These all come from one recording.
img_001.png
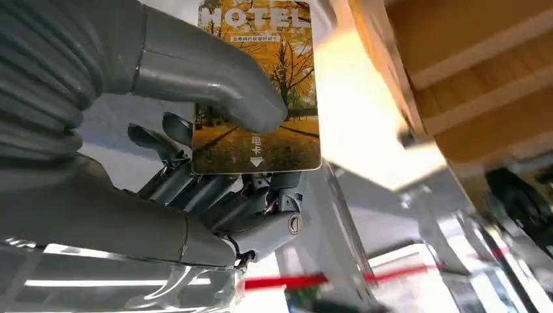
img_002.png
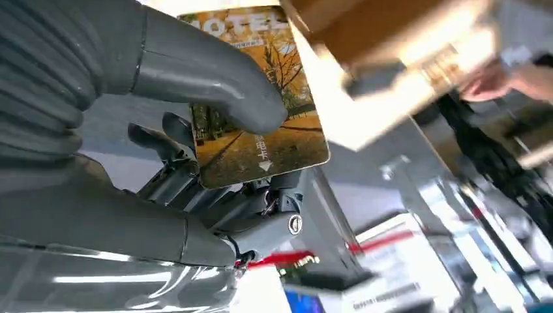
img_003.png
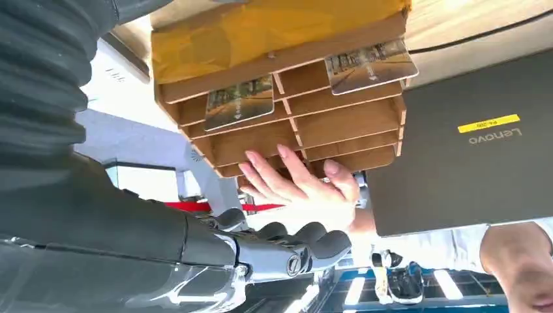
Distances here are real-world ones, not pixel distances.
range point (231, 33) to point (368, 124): 0.15m.
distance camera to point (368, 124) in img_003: 0.28m.
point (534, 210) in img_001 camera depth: 1.61m.
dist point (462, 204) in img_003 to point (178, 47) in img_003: 0.38m.
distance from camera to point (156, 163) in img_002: 1.77m.
